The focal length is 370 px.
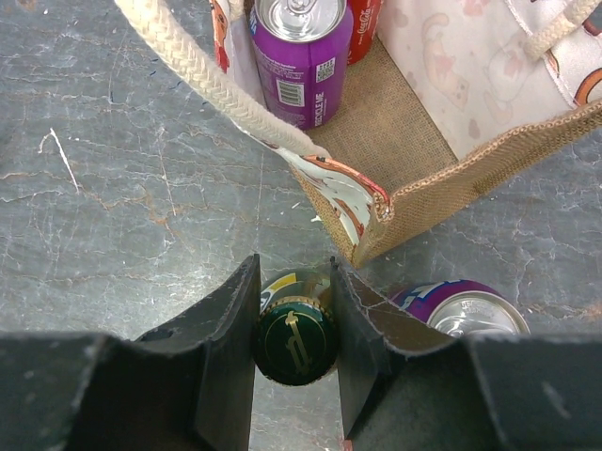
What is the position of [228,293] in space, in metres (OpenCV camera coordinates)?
(-0.021, 0.019, 0.104)

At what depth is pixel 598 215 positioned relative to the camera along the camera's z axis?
11.88 inches

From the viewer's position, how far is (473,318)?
18.2 centimetres

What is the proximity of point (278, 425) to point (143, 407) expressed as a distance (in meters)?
0.266

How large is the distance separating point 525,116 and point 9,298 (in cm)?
40.4

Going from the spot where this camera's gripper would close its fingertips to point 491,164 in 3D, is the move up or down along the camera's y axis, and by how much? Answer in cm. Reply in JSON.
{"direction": "up", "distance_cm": 4.6}

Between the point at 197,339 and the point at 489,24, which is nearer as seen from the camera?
the point at 197,339

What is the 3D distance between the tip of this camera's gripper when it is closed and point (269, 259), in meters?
0.154

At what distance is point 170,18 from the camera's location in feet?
0.289

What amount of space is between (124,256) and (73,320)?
65 millimetres

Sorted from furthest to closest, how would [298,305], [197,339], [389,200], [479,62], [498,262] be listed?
[498,262] → [479,62] → [389,200] → [298,305] → [197,339]

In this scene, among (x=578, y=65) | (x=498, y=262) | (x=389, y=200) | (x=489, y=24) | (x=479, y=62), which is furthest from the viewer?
(x=498, y=262)

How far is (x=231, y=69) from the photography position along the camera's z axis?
0.196 metres

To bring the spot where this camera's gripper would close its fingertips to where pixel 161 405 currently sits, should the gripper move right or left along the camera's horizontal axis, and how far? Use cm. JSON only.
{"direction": "left", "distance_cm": 1.8}

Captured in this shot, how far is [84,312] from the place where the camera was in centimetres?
29.7

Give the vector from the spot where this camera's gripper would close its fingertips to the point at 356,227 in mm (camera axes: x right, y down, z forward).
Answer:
(42, -16, 116)

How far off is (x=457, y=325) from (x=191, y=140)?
0.841ft

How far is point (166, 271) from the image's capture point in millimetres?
302

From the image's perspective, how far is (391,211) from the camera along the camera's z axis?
14.8 centimetres

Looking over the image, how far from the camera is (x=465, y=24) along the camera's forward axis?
9.38 inches

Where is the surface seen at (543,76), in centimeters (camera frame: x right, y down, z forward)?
(13.1, -8.2, 19.7)

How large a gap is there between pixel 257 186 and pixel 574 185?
268 millimetres

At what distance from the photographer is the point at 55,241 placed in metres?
0.309

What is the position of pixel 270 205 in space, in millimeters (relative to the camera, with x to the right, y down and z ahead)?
(-26, -18, 310)

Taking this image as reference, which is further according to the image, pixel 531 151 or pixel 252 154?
pixel 252 154

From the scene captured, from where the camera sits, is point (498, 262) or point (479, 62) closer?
point (479, 62)

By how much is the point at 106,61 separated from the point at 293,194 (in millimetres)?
217
